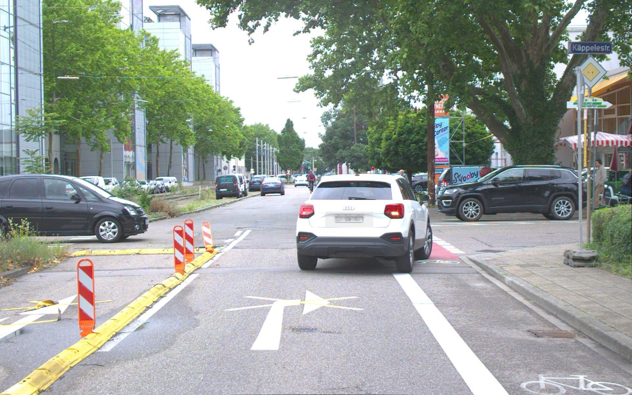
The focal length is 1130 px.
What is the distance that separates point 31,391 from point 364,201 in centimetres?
928

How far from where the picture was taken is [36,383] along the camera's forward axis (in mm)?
8197

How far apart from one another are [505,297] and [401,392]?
6.60 metres

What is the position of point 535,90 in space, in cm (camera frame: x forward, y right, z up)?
(3904, 767, 353)

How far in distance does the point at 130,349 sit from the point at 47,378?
190 centimetres

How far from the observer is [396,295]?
48.2 ft

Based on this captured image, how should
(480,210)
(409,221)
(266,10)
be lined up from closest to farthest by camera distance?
(409,221)
(480,210)
(266,10)

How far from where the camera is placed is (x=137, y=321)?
39.5ft

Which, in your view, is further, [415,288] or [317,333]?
[415,288]

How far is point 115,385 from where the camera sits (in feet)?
27.8

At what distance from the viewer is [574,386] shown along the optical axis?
8.51 meters

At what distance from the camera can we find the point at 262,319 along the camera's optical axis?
12.3m

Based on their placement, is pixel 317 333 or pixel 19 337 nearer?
pixel 19 337

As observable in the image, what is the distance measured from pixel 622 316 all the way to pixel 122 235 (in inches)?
621

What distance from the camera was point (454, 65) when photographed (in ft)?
127

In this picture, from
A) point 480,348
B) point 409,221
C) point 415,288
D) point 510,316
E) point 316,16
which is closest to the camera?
point 480,348

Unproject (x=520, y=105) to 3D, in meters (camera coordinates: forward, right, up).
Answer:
(39.83, 7.29, 3.08)

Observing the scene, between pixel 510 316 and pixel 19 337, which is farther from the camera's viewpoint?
pixel 510 316

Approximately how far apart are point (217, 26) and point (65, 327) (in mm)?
27105

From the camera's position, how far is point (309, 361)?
31.9 ft

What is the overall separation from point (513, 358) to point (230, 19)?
1156 inches

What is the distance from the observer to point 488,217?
3246cm

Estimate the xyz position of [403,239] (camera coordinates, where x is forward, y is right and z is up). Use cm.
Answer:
(1648, 130, -67)
